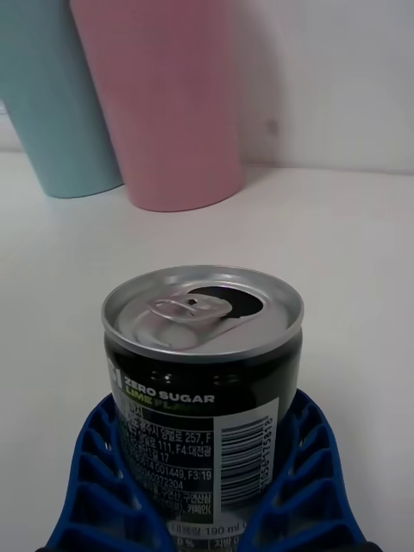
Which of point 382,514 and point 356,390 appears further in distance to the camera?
point 356,390

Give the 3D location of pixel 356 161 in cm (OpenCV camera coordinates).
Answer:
(18.6, -14.2, 41.0)

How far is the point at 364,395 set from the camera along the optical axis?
17.8cm

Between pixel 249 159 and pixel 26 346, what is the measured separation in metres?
0.37

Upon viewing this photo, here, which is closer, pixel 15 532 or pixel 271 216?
pixel 15 532

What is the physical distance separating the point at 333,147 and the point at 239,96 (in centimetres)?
13.5

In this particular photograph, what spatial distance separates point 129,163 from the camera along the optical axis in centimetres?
37.5

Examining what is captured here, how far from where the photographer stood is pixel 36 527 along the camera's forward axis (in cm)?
14.8

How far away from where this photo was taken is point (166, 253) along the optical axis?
31.8 cm

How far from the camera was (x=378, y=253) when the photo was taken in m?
0.28

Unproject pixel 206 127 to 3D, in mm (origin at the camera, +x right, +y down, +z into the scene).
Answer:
(3, -153, 342)

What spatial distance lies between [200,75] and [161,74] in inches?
1.43

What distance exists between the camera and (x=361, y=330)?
0.699 ft

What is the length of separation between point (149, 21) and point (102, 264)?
0.687 ft

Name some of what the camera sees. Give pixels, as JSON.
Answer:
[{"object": "can", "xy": [204, 379]}]

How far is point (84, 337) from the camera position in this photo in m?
0.24

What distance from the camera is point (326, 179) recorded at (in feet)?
1.33

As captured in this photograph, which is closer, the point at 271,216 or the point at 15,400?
the point at 15,400
